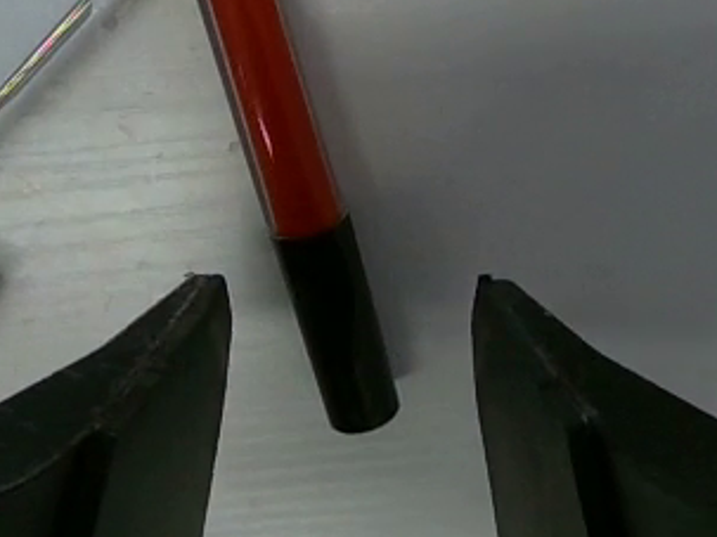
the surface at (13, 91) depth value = 14.7 cm.
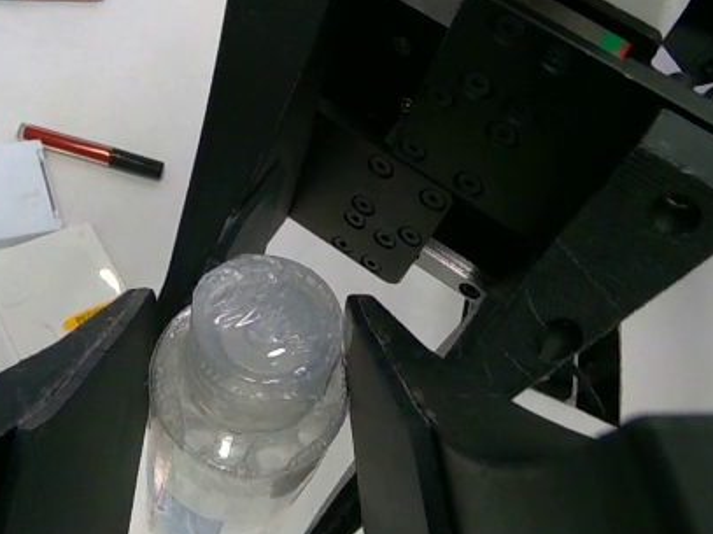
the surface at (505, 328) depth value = 14.3 cm.
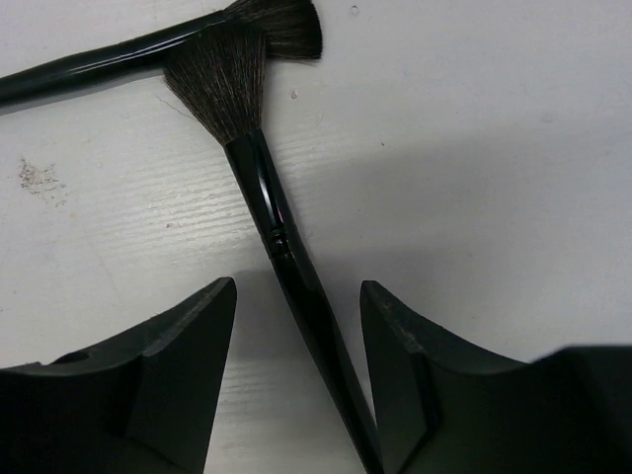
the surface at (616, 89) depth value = 14.4 cm.
